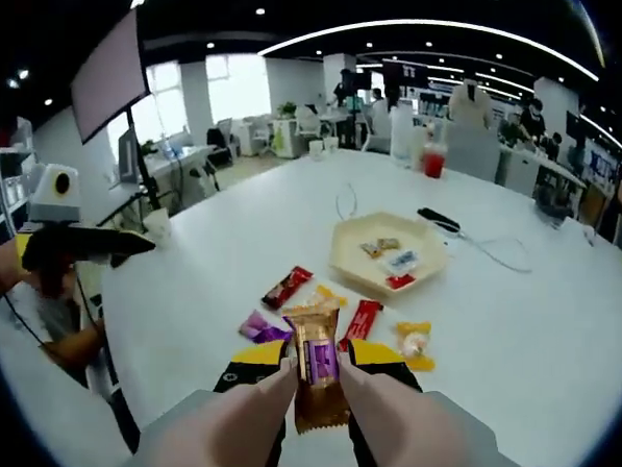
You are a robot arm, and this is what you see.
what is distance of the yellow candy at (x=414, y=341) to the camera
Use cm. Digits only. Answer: 22.7
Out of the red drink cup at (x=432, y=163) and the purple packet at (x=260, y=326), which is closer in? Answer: purple packet
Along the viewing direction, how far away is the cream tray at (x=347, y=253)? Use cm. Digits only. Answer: 40.0
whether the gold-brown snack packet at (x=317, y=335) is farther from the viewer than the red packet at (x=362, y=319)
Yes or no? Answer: no
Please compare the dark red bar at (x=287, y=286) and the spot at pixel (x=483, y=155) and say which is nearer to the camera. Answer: dark red bar at (x=287, y=286)
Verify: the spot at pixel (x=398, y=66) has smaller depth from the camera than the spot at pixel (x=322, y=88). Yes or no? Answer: yes
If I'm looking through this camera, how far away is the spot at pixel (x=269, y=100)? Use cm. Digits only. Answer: 503.1
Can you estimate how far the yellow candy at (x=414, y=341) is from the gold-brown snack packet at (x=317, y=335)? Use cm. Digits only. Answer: 18.1
